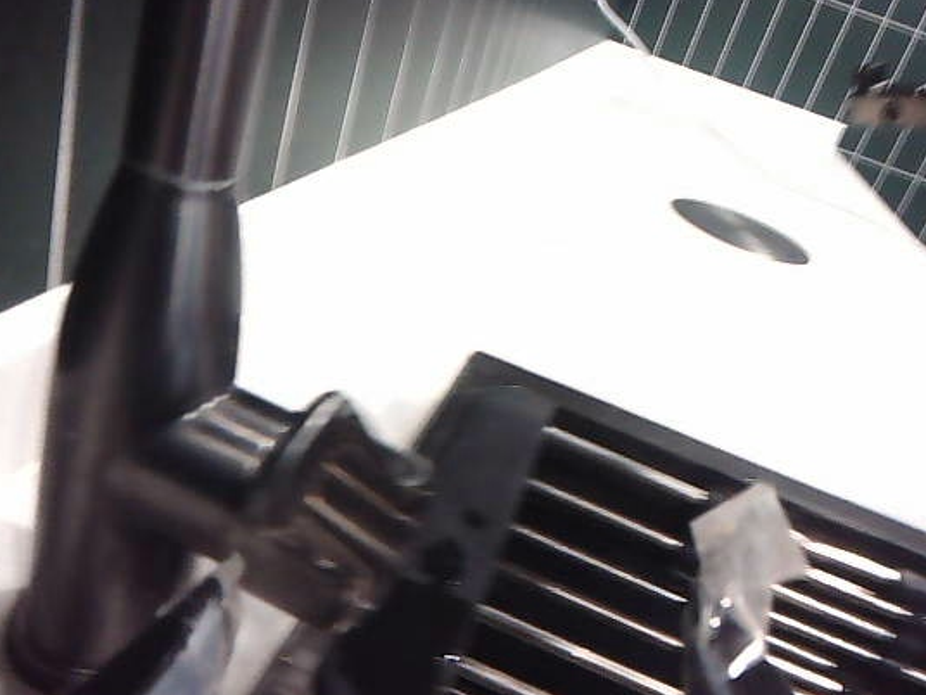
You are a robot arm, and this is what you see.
How far sideways must you move the gripper to be aligned with the faucet? Report lengths in meters. Round it.
left 0.07
What is the forward (approach-axis) distance from the jaw tips to the faucet? Report lengths in meters. Round it. Just the number.
0.07
